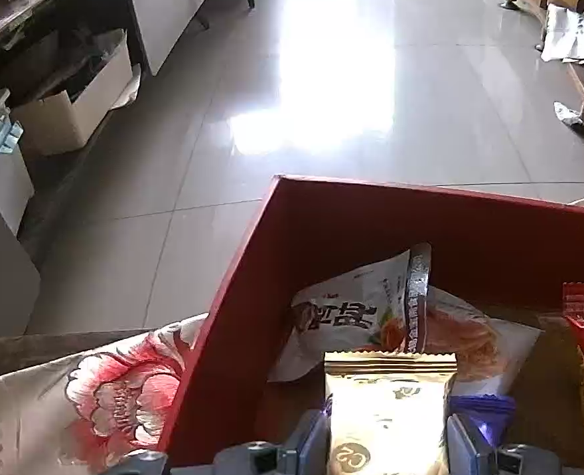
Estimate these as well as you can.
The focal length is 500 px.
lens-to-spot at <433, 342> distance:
19.7 centimetres
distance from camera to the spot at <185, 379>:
16.8 centimetres
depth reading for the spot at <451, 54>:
109.5 centimetres
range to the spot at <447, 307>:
20.7 centimetres
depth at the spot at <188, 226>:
74.8 centimetres
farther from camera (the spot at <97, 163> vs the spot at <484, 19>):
the spot at <484, 19>
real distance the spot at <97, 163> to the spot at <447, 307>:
87.6 centimetres
